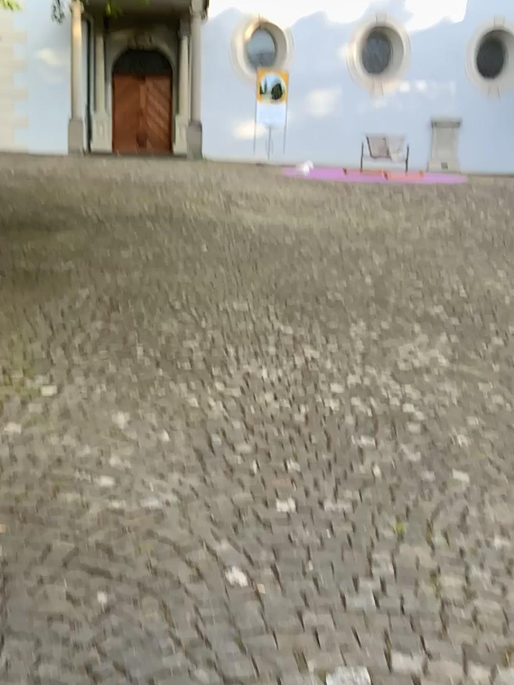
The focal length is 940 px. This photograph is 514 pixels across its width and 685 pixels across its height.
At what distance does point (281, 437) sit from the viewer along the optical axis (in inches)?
160

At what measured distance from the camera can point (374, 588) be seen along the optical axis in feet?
8.97

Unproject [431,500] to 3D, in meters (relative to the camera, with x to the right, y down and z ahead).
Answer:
(0.63, 0.57, 3.42)

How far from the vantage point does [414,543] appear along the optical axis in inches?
120

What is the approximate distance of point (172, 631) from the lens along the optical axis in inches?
96.5

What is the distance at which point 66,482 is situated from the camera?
3485 millimetres

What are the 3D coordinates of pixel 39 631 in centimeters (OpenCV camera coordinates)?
(-56, 74, 243)

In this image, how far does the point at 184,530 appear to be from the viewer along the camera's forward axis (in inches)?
122

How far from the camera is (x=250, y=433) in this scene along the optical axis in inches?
162

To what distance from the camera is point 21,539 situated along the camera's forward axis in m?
2.99

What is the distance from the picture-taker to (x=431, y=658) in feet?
7.75
